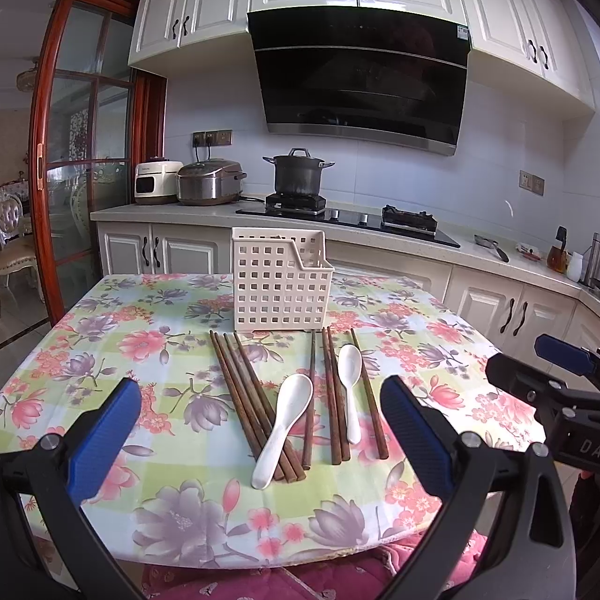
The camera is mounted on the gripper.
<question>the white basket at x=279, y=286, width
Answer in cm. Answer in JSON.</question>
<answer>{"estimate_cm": 14.2}</answer>
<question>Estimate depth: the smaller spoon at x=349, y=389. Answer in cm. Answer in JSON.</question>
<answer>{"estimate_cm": 32.8}</answer>
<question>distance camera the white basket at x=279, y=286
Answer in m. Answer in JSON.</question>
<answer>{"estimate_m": 0.420}</answer>
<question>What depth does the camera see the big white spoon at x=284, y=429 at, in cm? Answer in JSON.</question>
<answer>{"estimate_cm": 25.6}</answer>
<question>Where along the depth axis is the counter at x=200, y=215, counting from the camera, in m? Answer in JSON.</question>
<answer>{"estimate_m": 0.996}</answer>
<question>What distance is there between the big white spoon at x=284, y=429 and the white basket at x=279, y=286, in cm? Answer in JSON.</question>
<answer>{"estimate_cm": 21.7}</answer>
